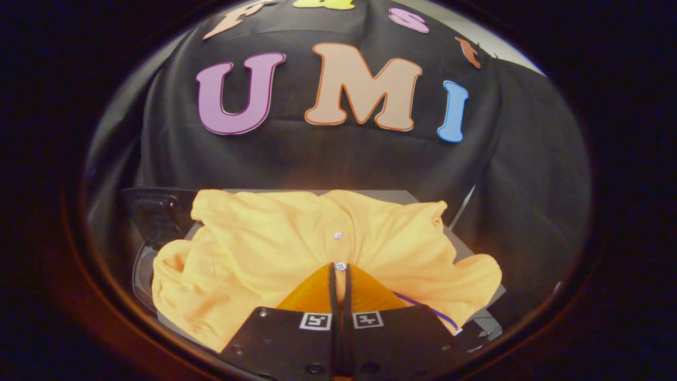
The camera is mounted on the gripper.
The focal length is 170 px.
Seen from the camera, which is farther off, point (216, 134) or point (477, 171)? Format: JSON -> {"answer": "point (477, 171)"}
Let me know the depth of point (231, 85). Use metres. Roughly is fine. Format: JSON -> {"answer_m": 0.31}
Which is the more distant of point (354, 170) and point (321, 101)? Format: JSON -> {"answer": "point (354, 170)"}
How much distance separates the camera from point (419, 157)? Use metres. Roughly is fine. Format: JSON -> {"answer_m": 0.54}
Along the viewing direction, how far away is point (367, 165)? Use metres. Roughly is fine. Format: JSON -> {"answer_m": 0.53}
what's the real distance point (321, 101) to point (367, 165)
Use metres. Roughly is fine. Format: JSON -> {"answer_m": 0.26}
